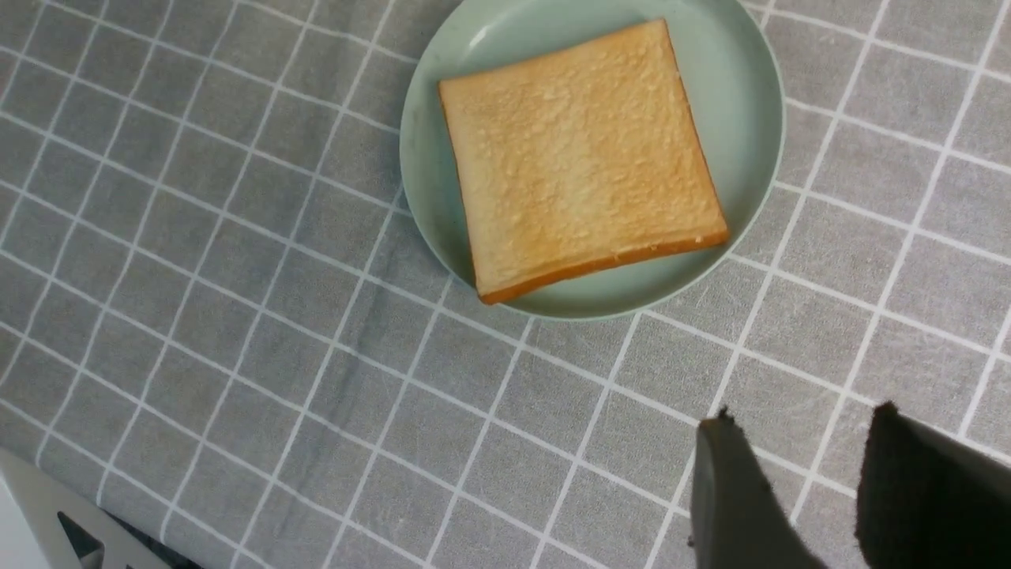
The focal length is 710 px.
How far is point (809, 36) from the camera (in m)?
0.343
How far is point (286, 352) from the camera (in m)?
0.392
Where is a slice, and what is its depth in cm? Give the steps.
Position in the image: (588, 190)
Edge pixels: (462, 195), (694, 129)
Span in the image = √((694 − 462)² + (195 − 129)²) = 241 px
Actual span ≈ 10.8 cm
Distance from the camera = focal length × actual span / span in the image = 710 × 10.8 / 241 = 31.8 cm
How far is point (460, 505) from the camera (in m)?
0.356
